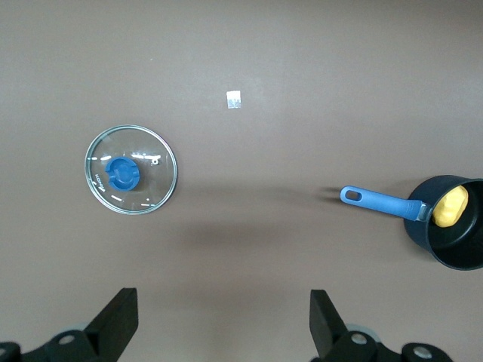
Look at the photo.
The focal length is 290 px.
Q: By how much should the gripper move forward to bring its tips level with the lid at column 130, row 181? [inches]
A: 13.9 in
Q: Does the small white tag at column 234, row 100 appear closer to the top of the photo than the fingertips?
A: yes
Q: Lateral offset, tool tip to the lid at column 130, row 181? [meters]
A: left: 0.189 m
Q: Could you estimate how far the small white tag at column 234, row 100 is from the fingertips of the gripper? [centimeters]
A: 43.4 cm
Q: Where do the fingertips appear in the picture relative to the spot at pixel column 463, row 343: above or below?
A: above
